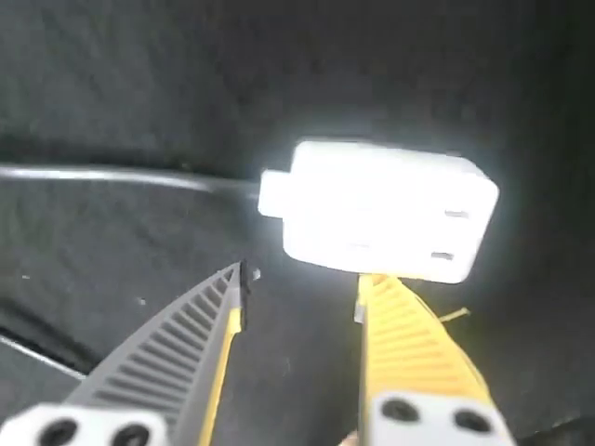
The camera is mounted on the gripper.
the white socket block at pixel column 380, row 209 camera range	108 mm
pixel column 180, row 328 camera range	99 mm
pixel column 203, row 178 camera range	124 mm
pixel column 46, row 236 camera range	130 mm
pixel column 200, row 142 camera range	119 mm
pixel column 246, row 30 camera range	106 mm
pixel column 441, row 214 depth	106 mm
